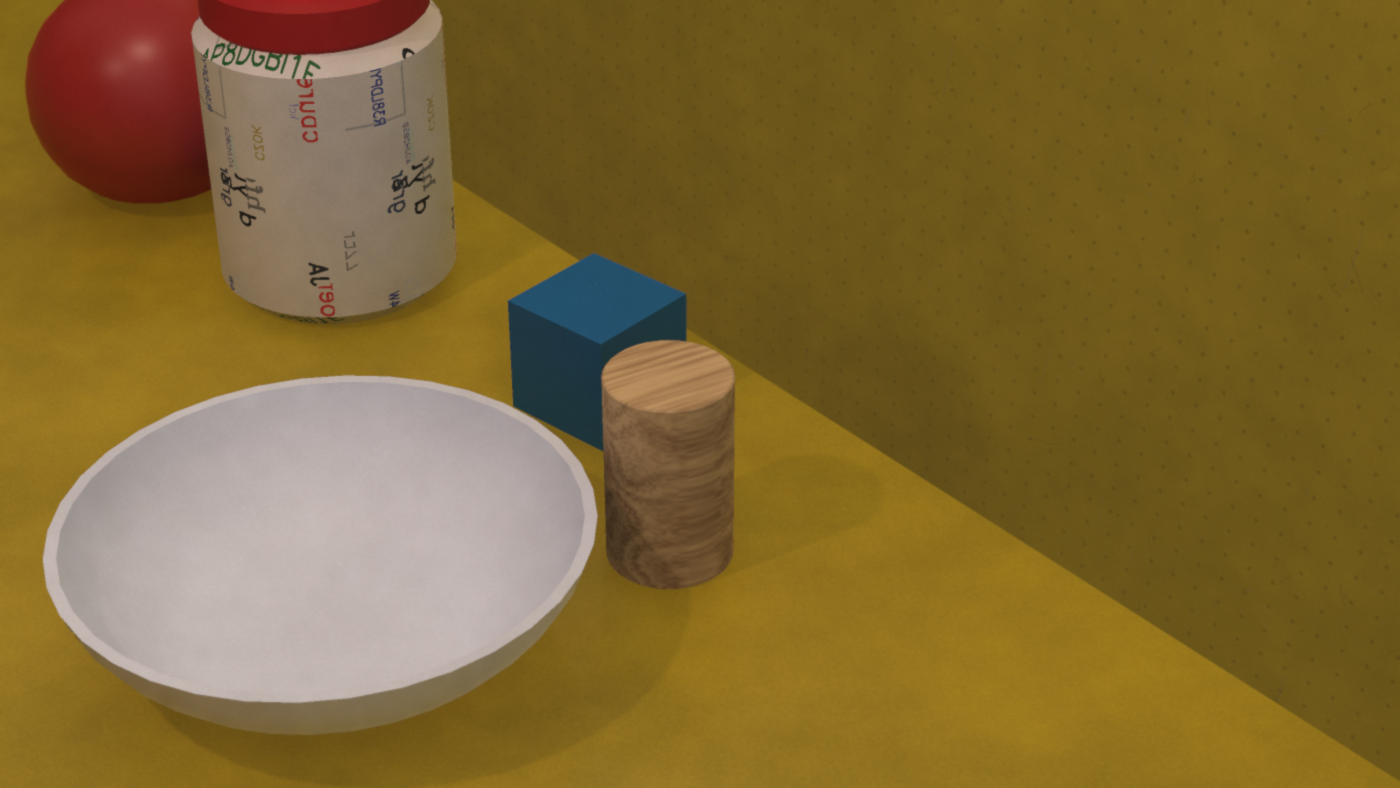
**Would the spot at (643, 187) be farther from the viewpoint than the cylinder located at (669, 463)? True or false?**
true

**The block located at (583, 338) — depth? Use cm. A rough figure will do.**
62

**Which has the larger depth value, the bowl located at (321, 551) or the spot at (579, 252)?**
spot at (579, 252)

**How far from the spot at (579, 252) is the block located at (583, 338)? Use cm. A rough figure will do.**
64

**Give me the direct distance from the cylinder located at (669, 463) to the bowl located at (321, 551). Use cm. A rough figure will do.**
10

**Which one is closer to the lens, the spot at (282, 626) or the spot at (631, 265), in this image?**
spot at (282, 626)

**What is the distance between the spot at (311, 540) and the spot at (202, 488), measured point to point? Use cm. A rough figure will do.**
3

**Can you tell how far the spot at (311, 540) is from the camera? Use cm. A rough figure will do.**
60

